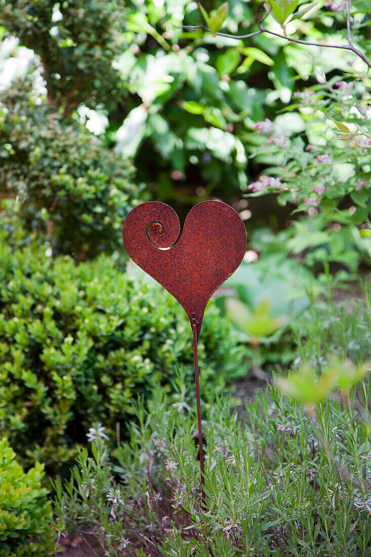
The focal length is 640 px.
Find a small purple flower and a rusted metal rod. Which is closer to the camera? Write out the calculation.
Small purple flower: pixel (265, 183), depth ≈ 91.5 cm
Rusted metal rod: pixel (187, 261), depth ≈ 77.1 cm
Compare the depths: 77.1 < 91.5
Answer: rusted metal rod
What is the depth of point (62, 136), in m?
1.243
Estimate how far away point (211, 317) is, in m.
1.191
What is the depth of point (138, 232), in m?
0.772
